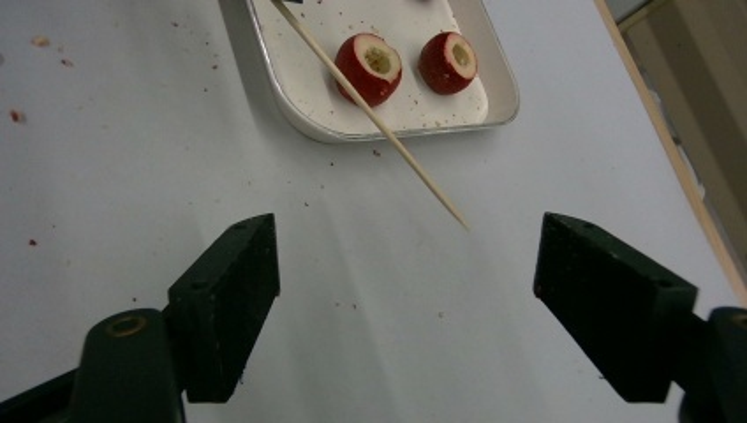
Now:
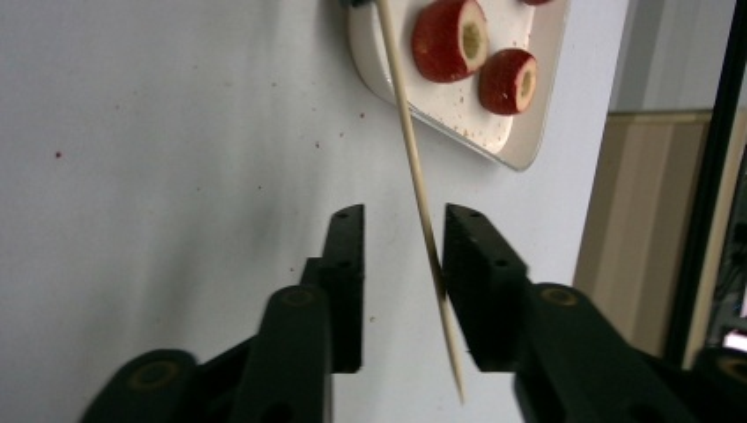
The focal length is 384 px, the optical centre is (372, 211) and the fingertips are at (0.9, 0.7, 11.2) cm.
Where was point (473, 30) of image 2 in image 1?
[376, 52]
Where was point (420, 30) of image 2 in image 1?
[339, 79]
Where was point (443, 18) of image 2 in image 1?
[346, 61]
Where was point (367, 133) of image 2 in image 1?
[344, 173]
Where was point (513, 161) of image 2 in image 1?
[501, 117]
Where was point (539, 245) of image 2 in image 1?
[602, 170]
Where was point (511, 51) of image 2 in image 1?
[432, 41]
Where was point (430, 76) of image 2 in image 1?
[368, 104]
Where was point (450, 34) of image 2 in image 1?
[356, 68]
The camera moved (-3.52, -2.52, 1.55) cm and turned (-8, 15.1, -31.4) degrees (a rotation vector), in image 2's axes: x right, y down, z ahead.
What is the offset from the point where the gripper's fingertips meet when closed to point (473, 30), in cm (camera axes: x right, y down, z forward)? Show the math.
Match in image 1: (376, 52)
Lens distortion: small
With the camera's turn undone = (376, 52) rotated by (8, -15.1, 31.4) degrees = (380, -13)
Parallax in x = 380 - 473 = -93 px
Pixels from centre = 380 - 372 = 8 px
Depth = (focal length * move right - pixels from centre * move ahead) / parallax = (384 * (-3.52) - 8 * 1.55) / (-93) = (-1351.68 - 12.4) / (-93) = -1364.08 / (-93) = 14.7 cm
Right of the camera = (x - centre x) * depth / focal length = (473 - 372) * 14.7 / 384 = 3.9 cm
Down from the camera = (y - centre y) * depth / focal length = (30 - 211) * 14.7 / 384 = -6.9 cm
Offset = (right, down, depth) - fingertips = (3.9, -6.9, 14.7) - (0.9, 0.7, 11.2) = (3.0, -7.6, 3.5) cm
If I closed now, would that point be between the fingertips? no
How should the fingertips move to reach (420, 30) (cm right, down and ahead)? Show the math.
Match in image 1: (339, 79)
Lens distortion: small
With the camera's turn undone = (339, 79) rotated by (8, -15.1, 31.4) degrees = (331, -14)
Parallax in x = 331 - 420 = -89 px
Pixels from centre = 331 - 372 = -41 px
Depth = (focal length * move right - pixels from centre * move ahead) / parallax = (384 * (-3.52) - (-41) * 1.55) / (-89) = (-1351.68 - (-63.55)) / (-89) = -1288.13 / (-89) = 14.5 cm
Right of the camera = (x - centre x) * depth / focal length = (420 - 372) * 14.5 / 384 = 1.8 cm
Down from the camera = (y - centre y) * depth / focal length = (30 - 211) * 14.5 / 384 = -6.8 cm
Offset = (right, down, depth) - fingertips = (1.8, -6.8, 14.5) - (0.9, 0.7, 11.2) = (0.9, -7.5, 3.3) cm
If I closed now, would that point be between the fingertips? no
